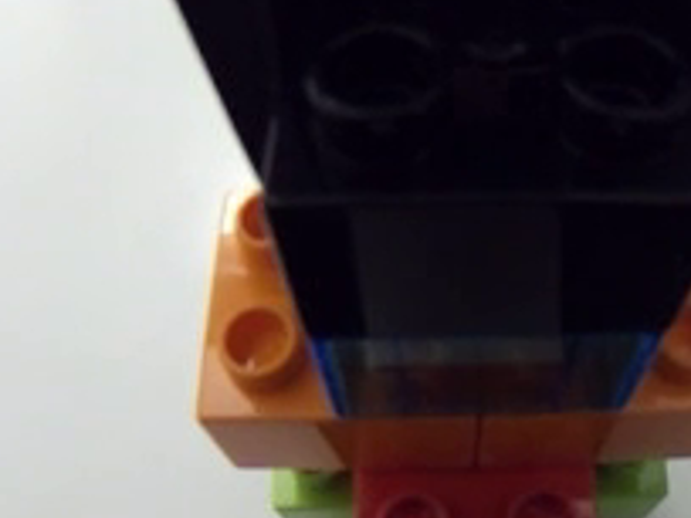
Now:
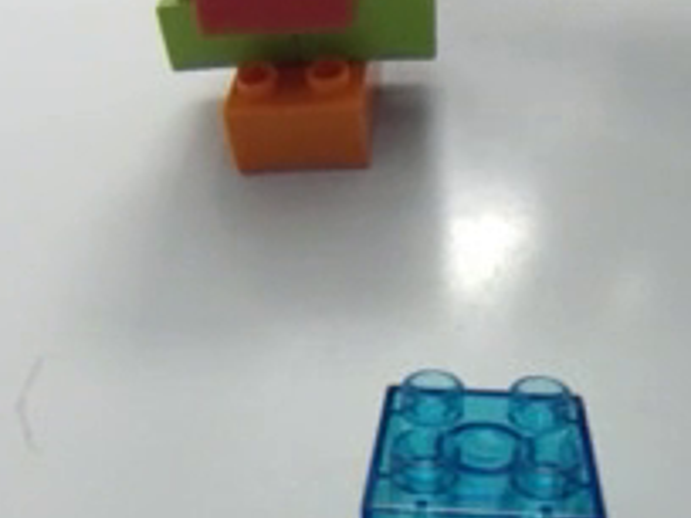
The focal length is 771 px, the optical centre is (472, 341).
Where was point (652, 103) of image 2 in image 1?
out of view
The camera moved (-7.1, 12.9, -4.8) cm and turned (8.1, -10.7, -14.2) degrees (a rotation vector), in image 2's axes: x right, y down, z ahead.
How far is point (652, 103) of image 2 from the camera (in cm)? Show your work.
Same point in image 1: out of view, so can't triangulate
Estimated depth ≈ 18.8 cm
